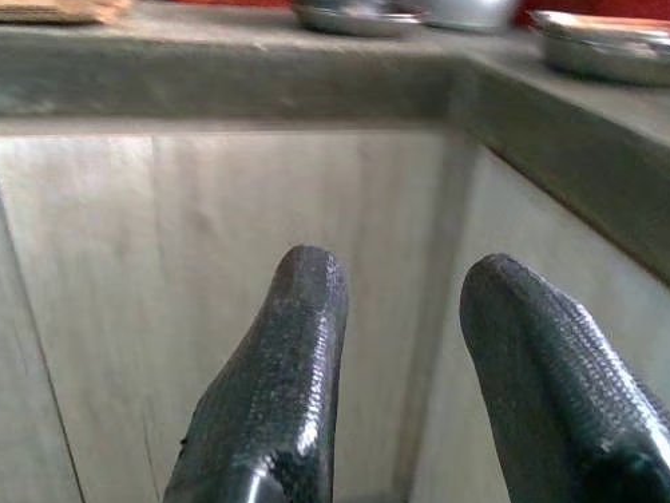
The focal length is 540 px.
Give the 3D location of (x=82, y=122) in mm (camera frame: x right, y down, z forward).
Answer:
(-247, -127, 536)

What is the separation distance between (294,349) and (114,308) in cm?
63.9

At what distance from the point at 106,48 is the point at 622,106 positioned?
454 millimetres

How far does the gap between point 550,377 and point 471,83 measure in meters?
0.55

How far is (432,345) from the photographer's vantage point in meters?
0.79

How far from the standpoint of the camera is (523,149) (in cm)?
48.3

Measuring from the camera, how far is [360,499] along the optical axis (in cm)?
95.4

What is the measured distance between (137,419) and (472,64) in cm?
62.1

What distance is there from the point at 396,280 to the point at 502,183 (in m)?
0.21

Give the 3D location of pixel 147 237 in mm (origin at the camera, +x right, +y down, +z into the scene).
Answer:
(-208, -16, 613)

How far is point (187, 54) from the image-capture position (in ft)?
1.71

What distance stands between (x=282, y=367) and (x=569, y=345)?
0.04 metres

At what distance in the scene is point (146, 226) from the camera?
23.86 inches

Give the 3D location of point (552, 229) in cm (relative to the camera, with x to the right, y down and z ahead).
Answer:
(19.8, -2.0, 48.5)

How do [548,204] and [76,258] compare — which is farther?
[76,258]

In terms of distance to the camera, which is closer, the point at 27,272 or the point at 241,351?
the point at 241,351

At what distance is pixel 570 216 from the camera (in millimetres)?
455

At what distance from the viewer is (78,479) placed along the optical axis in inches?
31.12

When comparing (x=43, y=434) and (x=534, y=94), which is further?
(x=43, y=434)

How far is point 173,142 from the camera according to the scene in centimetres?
56.3

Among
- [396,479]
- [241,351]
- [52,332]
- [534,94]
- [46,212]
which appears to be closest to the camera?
[241,351]

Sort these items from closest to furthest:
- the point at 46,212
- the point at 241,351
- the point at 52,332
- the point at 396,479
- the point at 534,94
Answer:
1. the point at 241,351
2. the point at 534,94
3. the point at 46,212
4. the point at 52,332
5. the point at 396,479

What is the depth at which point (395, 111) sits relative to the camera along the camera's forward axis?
59.7 centimetres
